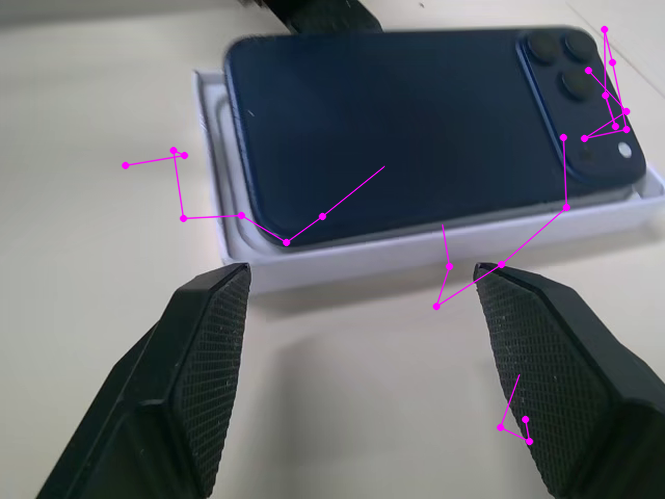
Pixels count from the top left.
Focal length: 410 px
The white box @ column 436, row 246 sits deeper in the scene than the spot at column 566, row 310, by 73 mm.
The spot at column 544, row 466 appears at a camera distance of 70 mm.
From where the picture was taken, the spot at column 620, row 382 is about 58 mm away.
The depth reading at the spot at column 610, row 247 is 177 mm.
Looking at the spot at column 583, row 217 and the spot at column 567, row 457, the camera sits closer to the spot at column 567, row 457.
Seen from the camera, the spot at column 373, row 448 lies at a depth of 117 mm.
